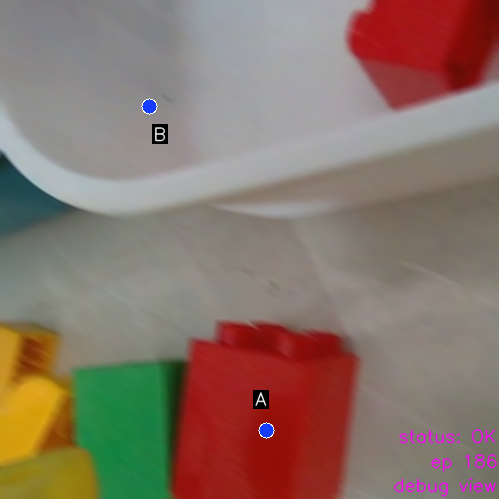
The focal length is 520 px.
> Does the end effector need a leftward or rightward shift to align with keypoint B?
Left
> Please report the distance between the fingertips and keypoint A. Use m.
0.021m
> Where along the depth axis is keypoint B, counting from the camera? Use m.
0.144m
